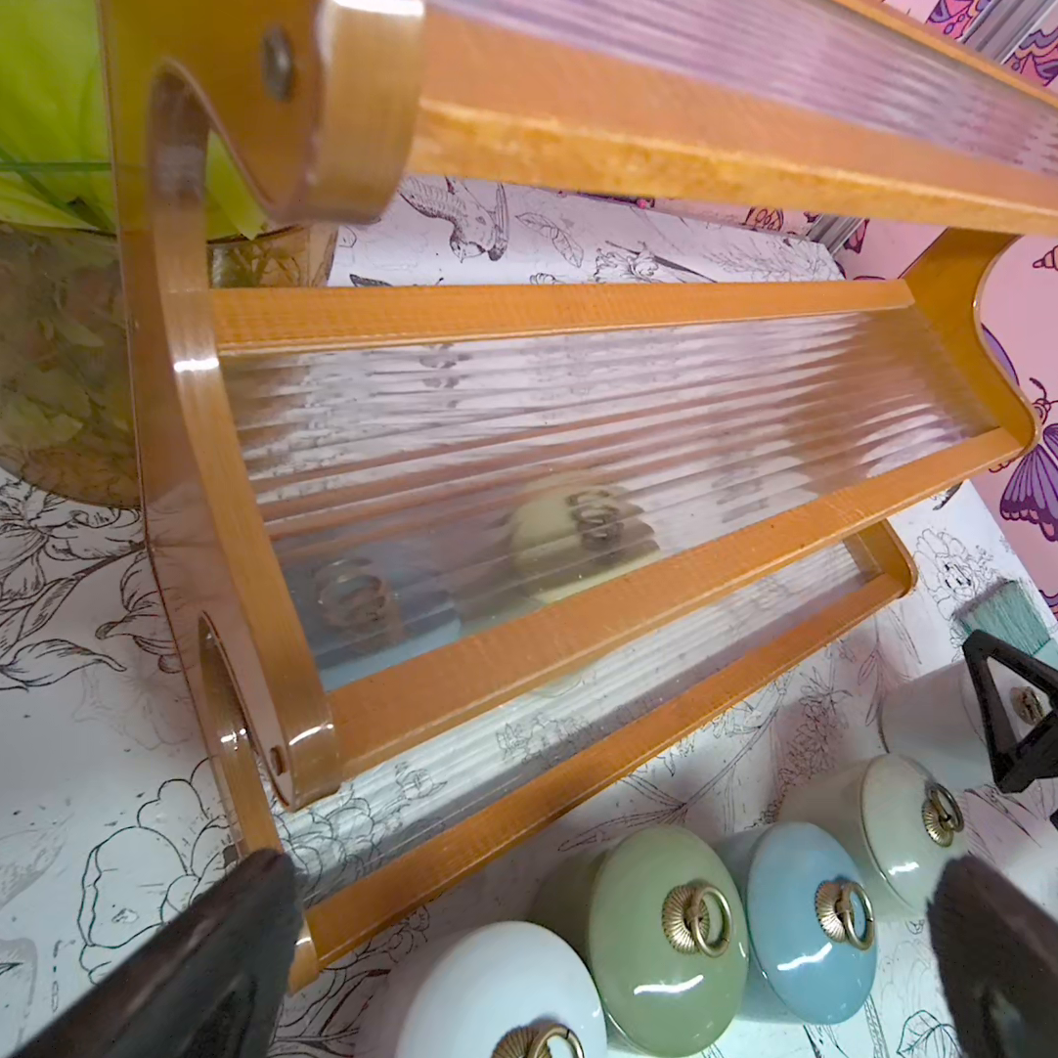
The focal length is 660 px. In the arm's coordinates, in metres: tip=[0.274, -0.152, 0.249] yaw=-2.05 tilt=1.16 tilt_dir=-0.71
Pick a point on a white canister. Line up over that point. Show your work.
White canister: at (485, 1021)
Going straight down, the gripper lands at: (341, 982)
Offset right in the image ≈ 0.035 m
Offset up in the image ≈ -0.013 m
Image right, in the arm's axes = (cos(yaw), sin(yaw)) = (cos(-2.05), sin(-2.05)) = (-0.461, -0.887)
Image up, in the arm's axes = (-sin(yaw), cos(yaw)) = (0.887, -0.461)
Move = offset right × image right + offset up × image up = 0.035 × (-0.461, -0.887) + (-0.013) × (0.887, -0.461) = (-0.028, -0.025) m
Goal = tip + move = (0.274, -0.152) + (-0.028, -0.025) = (0.246, -0.177) m
Length of the move = √((-0.028)² + (-0.025)²) = 0.038 m
Lined up before moving (within 0.02 m)? 0.038 ≥ 0.02, so no
